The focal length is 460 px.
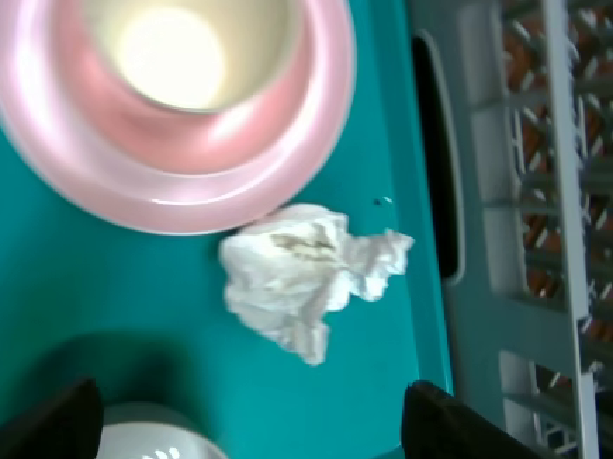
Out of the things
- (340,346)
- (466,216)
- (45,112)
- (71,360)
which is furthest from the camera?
(340,346)

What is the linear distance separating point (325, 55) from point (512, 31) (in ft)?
0.30

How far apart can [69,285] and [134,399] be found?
0.08 metres

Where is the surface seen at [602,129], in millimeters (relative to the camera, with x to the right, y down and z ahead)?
(201, -68, 337)

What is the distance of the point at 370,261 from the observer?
0.23 metres

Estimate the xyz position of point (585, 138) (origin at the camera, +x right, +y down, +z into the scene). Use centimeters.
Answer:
(18.8, -6.2, 33.3)

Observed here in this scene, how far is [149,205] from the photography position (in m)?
0.23

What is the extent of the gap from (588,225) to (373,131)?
0.17 meters

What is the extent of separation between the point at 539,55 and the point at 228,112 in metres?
0.15

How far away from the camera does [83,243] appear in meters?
0.24

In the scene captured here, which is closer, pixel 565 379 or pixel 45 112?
pixel 45 112

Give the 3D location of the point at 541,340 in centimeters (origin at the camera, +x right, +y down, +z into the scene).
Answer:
(12.0, 5.7, 24.8)

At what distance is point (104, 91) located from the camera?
0.732ft

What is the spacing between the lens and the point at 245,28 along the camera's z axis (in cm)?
24.7

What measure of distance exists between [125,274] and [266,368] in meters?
0.10

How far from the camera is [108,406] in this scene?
248 millimetres

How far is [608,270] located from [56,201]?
33.6 centimetres

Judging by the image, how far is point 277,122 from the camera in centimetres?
24.0

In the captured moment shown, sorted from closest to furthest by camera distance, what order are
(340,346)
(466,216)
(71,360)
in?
(71,360), (466,216), (340,346)

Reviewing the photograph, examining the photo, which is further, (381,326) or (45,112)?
(381,326)

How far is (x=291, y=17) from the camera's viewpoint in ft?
0.74

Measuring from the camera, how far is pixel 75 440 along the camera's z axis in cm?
7.7
